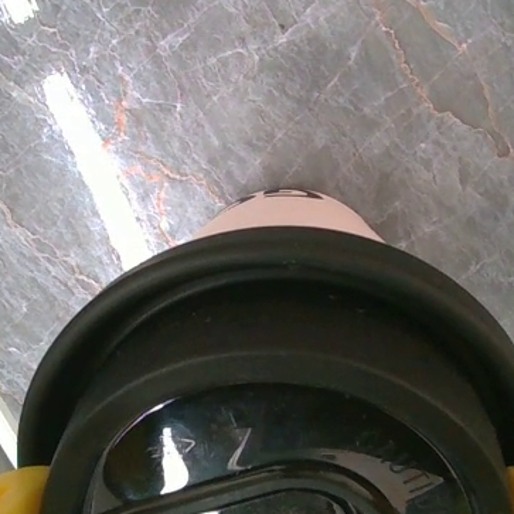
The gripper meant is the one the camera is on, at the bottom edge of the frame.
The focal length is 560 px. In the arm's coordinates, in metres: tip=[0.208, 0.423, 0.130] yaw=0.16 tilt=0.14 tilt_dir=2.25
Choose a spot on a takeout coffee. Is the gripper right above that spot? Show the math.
Takeout coffee: at (276, 418)
Spot straight below the gripper: (281, 492)
Offset right in the picture ≈ 0.001 m
Offset up in the picture ≈ 0.022 m
Picture right, in the arm's axes = (cos(yaw), sin(yaw)) = (cos(0.16), sin(0.16)) = (0.987, 0.159)
Picture up, in the arm's axes = (-sin(yaw), cos(yaw)) = (-0.159, 0.987)
Move = offset right * picture right + offset up * picture up = 0.001 * (0.987, 0.159) + 0.022 * (-0.159, 0.987) = (-0.003, 0.022) m
Goal = tip + move = (0.208, 0.423) + (-0.003, 0.022) = (0.205, 0.445) m
Length of the move = sqrt((-0.003)^2 + 0.022^2) = 0.022 m
Lined up (within 0.02 m)? 0.022 >= 0.02, so no
